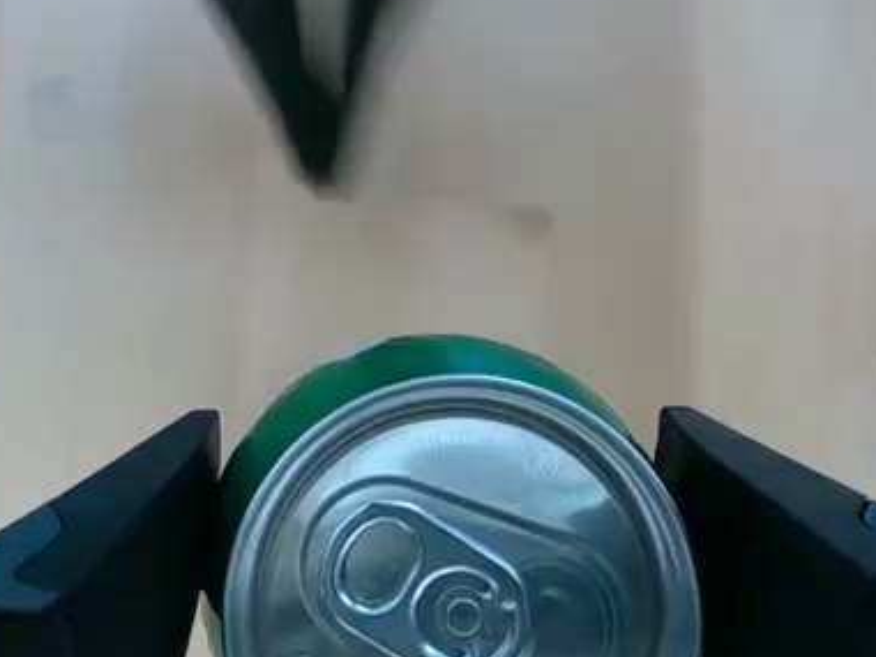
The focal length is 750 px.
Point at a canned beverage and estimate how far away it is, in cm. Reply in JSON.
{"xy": [457, 579], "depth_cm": 7.8}
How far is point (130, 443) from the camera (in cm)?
23.4
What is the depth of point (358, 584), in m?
0.078
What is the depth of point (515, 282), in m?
0.239
